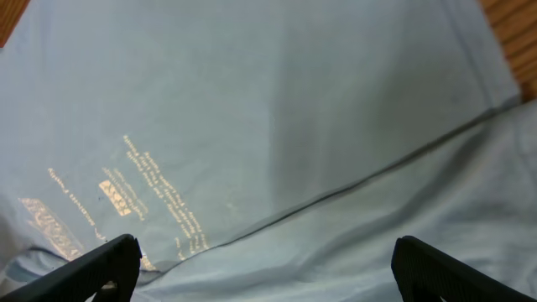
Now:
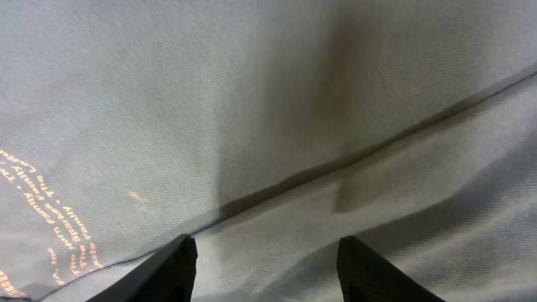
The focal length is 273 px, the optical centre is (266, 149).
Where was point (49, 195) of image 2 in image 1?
[182, 205]
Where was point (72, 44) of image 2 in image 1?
[205, 130]
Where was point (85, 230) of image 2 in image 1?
[198, 226]
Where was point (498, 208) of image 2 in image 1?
[430, 213]
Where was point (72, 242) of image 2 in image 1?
[190, 233]
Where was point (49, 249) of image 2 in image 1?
[176, 238]
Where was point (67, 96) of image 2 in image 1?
[199, 154]
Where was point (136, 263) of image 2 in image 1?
[229, 246]
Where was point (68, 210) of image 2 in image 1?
[190, 214]
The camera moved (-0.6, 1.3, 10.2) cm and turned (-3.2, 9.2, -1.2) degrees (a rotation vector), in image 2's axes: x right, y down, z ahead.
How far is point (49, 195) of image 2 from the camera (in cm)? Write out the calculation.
Match in image 1: (182, 205)
Lens distortion: small
Without the rotation = (182, 205) rotated by (3.2, -9.2, 1.2) degrees = (131, 190)
Parallax in x = 131 − 49 = 82 px
Pixels from centre = 131 − 266 = -135 px
Depth = (focal length × move right − pixels from centre × move ahead) / parallax = (273 × (-0.6) − (-135) × 10.2) / 82 = (-163.8 − (-1377)) / 82 = 1213.2 / 82 = 14.8 cm
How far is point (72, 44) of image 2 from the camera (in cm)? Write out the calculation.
Match in image 1: (205, 130)
Lens distortion: small
Without the rotation = (205, 130) rotated by (3.2, -9.2, 1.2) degrees = (157, 111)
Parallax in x = 157 − 72 = 85 px
Pixels from centre = 157 − 266 = -109 px
Depth = (focal length × move right − pixels from centre × move ahead) / parallax = (273 × (-0.6) − (-109) × 10.2) / 85 = (-163.8 − (-1111.8)) / 85 = 948 / 85 = 11.2 cm
